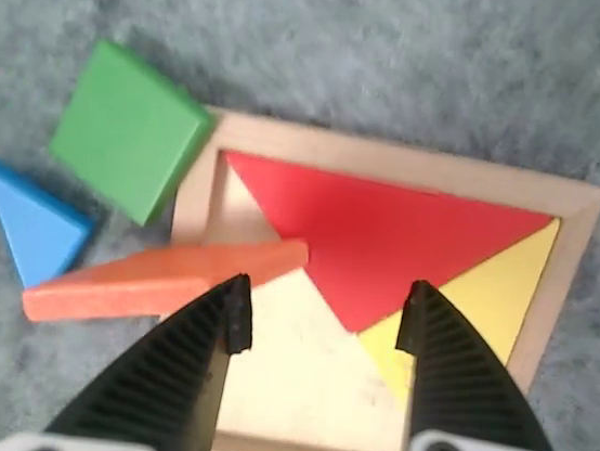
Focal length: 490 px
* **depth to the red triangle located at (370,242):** 14.8 cm
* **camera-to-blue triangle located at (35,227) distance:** 14.3 cm
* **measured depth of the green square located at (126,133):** 13.2 cm
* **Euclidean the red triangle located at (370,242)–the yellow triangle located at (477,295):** 3.8 cm
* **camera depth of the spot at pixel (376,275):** 15.1 cm
